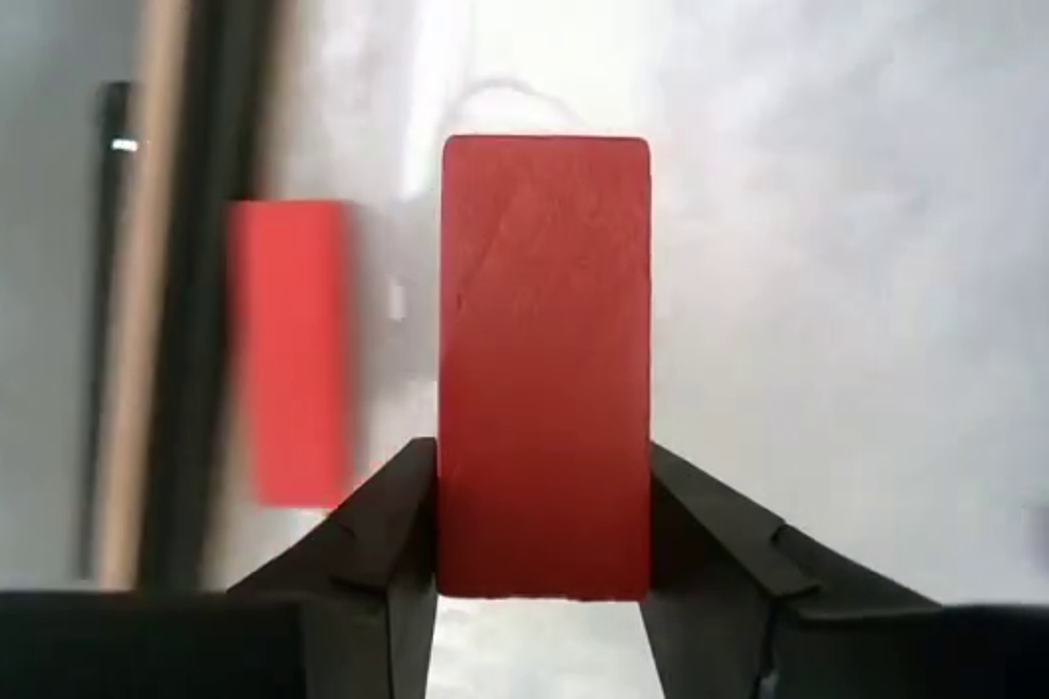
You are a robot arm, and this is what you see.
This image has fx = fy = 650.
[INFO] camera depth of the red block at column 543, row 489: 0.08 meters
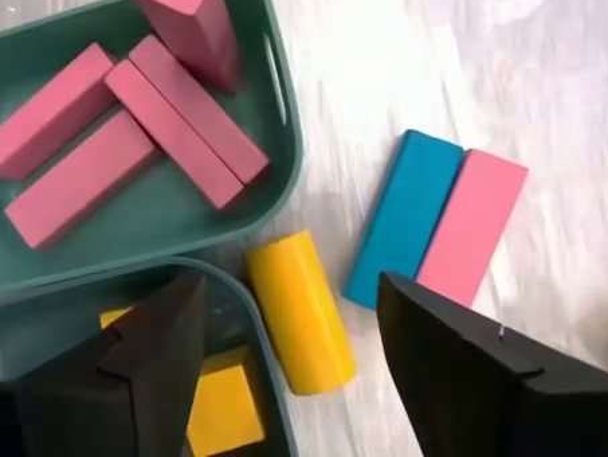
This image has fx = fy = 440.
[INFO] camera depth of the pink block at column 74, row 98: 0.18 meters
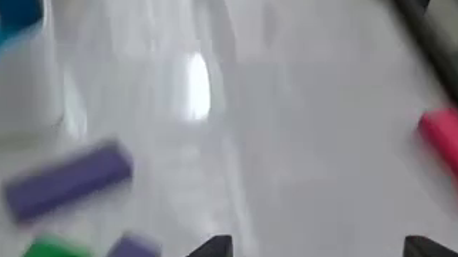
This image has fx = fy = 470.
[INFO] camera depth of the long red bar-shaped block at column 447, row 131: 0.36 meters
